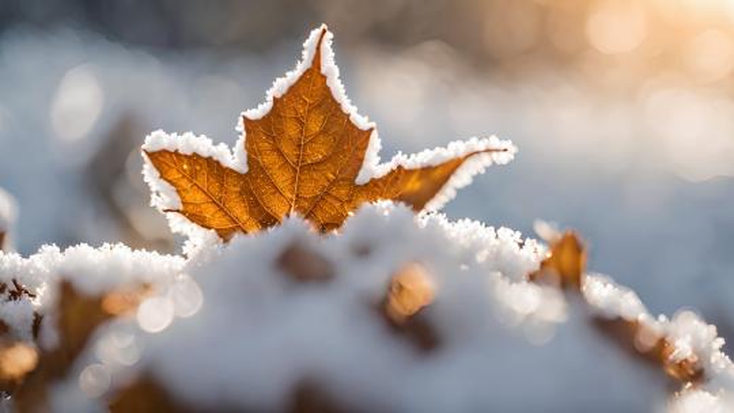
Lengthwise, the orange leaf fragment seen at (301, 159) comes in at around 0.085 metres.
